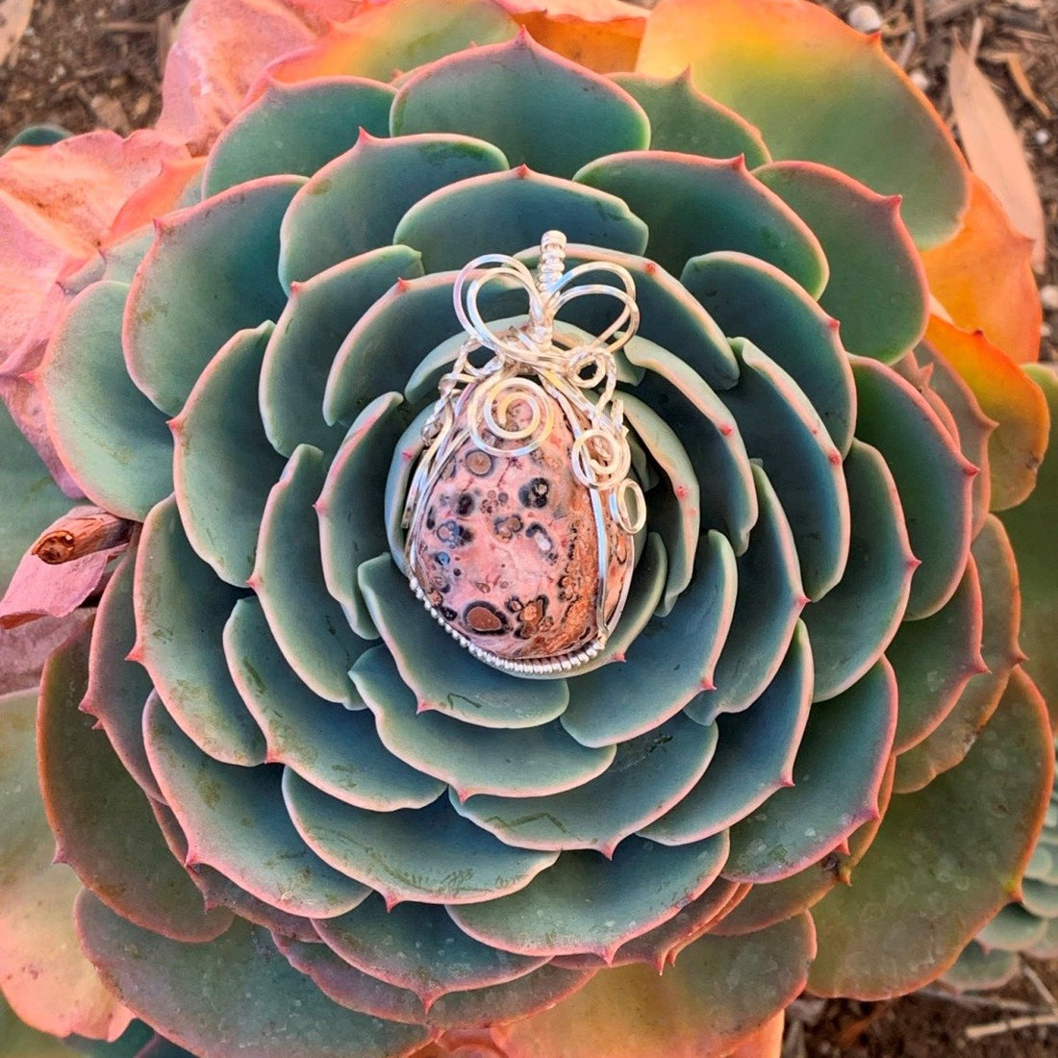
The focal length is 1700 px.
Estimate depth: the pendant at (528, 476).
21.0cm.

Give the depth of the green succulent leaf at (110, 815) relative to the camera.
22.9cm.

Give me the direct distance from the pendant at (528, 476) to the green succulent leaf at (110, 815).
7.4cm.

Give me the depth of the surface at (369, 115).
22.1cm.

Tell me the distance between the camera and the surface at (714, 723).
21.5cm.

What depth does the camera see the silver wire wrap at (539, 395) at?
20.8cm.

